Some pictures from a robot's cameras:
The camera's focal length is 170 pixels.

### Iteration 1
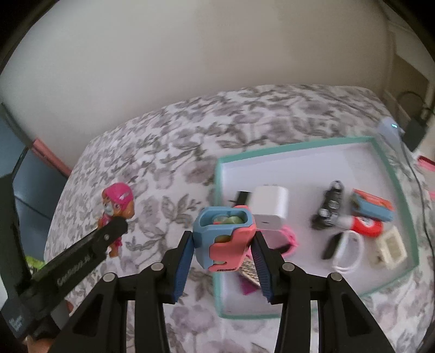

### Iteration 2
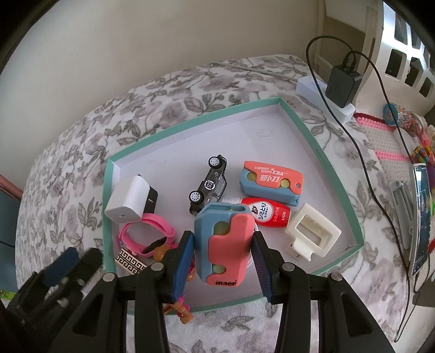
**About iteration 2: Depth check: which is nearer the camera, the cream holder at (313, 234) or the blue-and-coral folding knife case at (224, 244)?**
the blue-and-coral folding knife case

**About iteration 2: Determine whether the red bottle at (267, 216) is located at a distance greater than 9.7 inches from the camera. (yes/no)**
no

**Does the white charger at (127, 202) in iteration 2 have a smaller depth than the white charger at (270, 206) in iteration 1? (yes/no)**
yes

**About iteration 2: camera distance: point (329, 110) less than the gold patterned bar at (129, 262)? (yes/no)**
no

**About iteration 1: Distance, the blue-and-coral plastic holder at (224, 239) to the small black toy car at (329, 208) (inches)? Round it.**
6 inches

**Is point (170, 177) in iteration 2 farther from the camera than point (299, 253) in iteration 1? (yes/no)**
yes

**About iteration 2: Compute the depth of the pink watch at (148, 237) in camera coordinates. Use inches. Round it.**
8 inches

